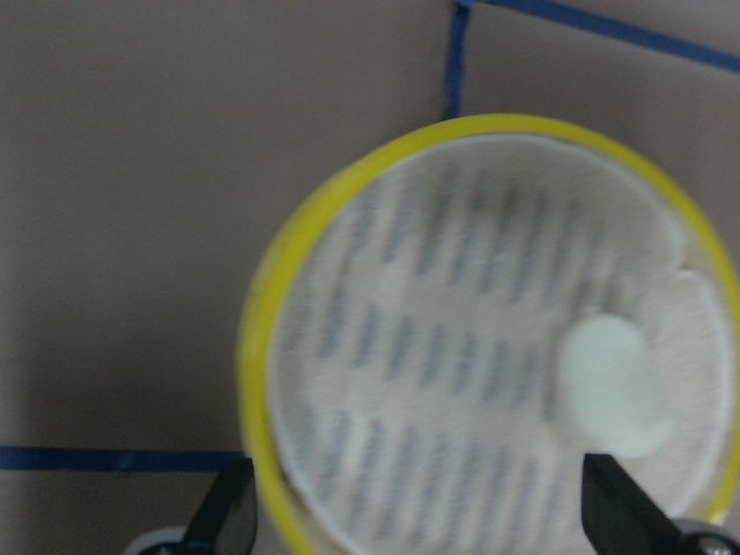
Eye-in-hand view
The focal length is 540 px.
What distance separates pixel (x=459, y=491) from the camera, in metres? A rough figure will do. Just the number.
0.25
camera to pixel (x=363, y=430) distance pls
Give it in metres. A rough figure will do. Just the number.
0.24
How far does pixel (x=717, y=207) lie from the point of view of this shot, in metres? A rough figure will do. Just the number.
0.31
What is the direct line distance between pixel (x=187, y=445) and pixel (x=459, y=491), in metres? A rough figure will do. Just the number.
0.13
